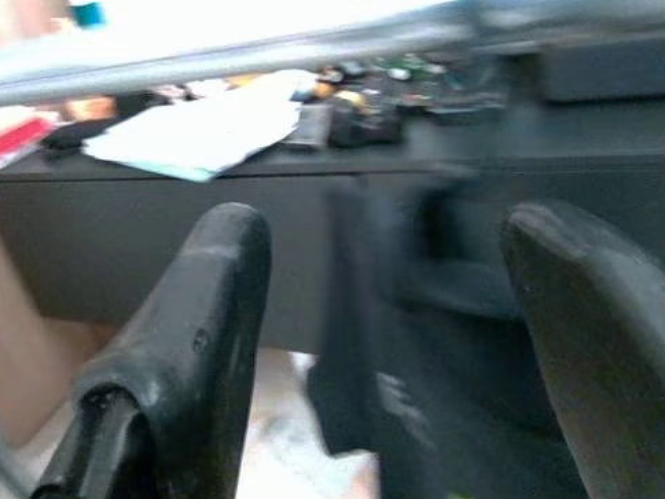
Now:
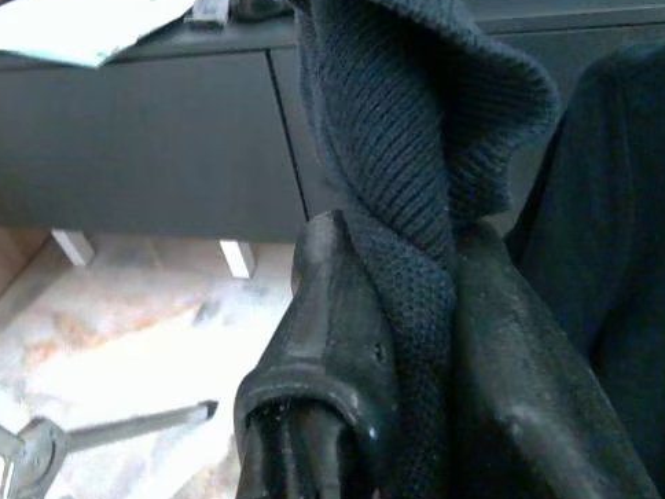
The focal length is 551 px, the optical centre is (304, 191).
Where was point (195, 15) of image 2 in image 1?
[295, 140]
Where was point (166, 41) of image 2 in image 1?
[268, 162]
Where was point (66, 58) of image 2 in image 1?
[176, 172]
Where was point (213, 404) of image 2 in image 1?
out of view
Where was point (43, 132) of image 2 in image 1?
[143, 237]
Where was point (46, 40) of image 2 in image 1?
[159, 156]
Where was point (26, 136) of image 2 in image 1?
[127, 240]
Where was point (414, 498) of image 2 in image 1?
on the gripper
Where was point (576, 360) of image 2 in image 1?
on the gripper
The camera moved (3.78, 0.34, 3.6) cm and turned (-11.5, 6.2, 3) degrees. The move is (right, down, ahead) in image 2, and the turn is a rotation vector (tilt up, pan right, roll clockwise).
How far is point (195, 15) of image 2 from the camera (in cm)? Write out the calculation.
Match in image 1: (295, 140)
Lens distortion: small
Corrected for the turn = (295, 140) rotated by (11.5, -6.2, -3) degrees = (227, 26)
Shift in x = 227 - 195 = 32 px
Pixels from centre = 227 - 304 = -77 px
Depth = (focal length * move right - pixels from centre * move ahead) / shift = (551 * 3.78 - (-77) * 3.6) / 32 = (2082.78 - (-277.2)) / 32 = 2359.98 / 32 = 73.7 cm
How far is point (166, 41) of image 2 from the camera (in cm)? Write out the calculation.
Match in image 1: (268, 162)
Lens distortion: small
Corrected for the turn = (268, 162) rotated by (11.5, -6.2, -3) degrees = (201, 51)
Shift in x = 201 - 166 = 35 px
Pixels from centre = 201 - 304 = -103 px
Depth = (focal length * move right - pixels from centre * move ahead) / shift = (551 * 3.78 - (-103) * 3.6) / 35 = (2082.78 - (-370.8)) / 35 = 2453.58 / 35 = 70.1 cm
